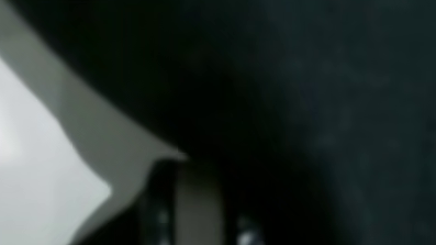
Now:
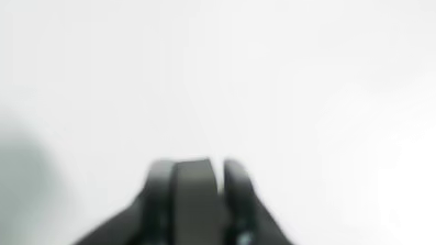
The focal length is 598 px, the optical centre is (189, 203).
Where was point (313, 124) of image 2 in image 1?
out of view
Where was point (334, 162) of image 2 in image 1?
out of view
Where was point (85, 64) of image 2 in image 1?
out of view
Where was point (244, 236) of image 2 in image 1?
on the gripper
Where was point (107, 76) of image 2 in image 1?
out of view
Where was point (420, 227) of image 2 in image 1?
out of view
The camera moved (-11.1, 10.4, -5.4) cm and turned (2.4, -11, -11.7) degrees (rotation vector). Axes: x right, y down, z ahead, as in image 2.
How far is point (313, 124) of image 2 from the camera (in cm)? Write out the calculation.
Same point in image 1: out of view, so can't triangulate
Estimated depth ~ 15.6 cm
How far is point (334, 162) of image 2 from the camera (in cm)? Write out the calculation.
Same point in image 1: out of view, so can't triangulate
Estimated depth ~ 15.7 cm
